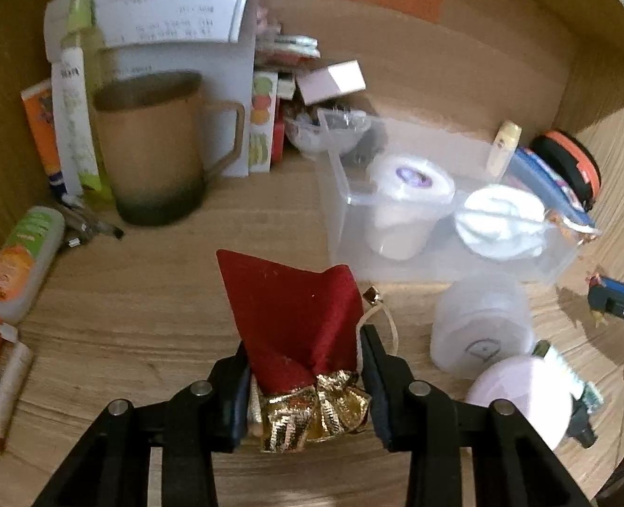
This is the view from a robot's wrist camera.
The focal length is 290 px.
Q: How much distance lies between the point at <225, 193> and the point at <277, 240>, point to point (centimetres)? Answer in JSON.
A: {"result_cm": 8.2}
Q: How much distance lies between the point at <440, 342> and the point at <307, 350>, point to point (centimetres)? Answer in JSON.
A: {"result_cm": 8.5}
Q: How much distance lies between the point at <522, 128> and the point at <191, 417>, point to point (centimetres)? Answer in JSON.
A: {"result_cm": 60.4}
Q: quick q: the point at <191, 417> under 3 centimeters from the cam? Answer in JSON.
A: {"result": false}
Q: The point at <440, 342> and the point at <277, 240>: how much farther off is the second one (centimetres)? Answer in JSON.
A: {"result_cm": 8.3}
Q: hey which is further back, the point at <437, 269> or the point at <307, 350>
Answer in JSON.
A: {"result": "point at <437, 269>"}
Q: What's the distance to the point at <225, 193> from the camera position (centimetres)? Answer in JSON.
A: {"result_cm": 26.4}
